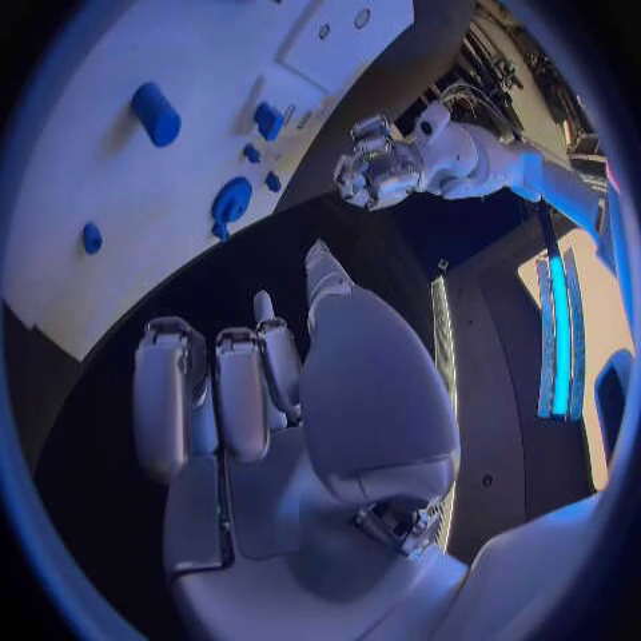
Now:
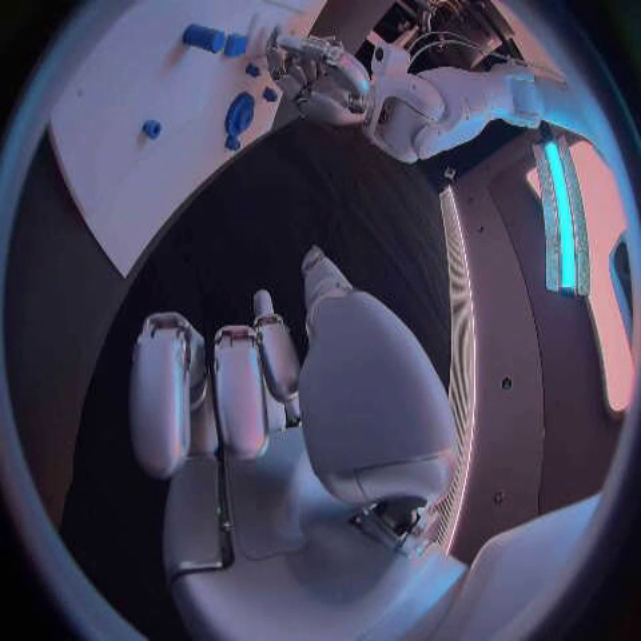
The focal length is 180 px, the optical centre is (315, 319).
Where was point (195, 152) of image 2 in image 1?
[169, 243]
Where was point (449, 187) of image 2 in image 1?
[441, 277]
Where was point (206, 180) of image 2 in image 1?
[184, 267]
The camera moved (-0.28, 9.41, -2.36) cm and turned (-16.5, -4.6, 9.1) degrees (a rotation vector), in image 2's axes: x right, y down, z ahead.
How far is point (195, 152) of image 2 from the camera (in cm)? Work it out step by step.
In image 1: (169, 243)
Lens distortion: too large to triangulate
Depth ≈ 17.0 cm
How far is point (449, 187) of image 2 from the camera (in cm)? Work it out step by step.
In image 1: (441, 277)
Lens distortion: too large to triangulate
Depth ≈ 194.9 cm
